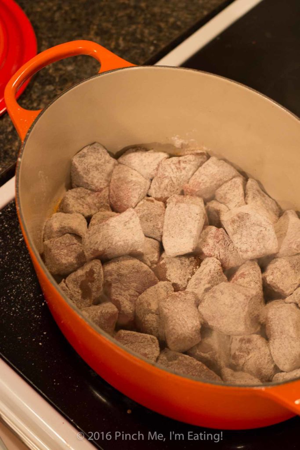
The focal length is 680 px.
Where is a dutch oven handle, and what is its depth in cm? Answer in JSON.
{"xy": [45, 60], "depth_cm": 53.2}
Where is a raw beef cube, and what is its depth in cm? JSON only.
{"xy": [92, 168], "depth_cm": 59.0}
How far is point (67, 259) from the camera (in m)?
0.532
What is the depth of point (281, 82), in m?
0.674
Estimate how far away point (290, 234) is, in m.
0.557
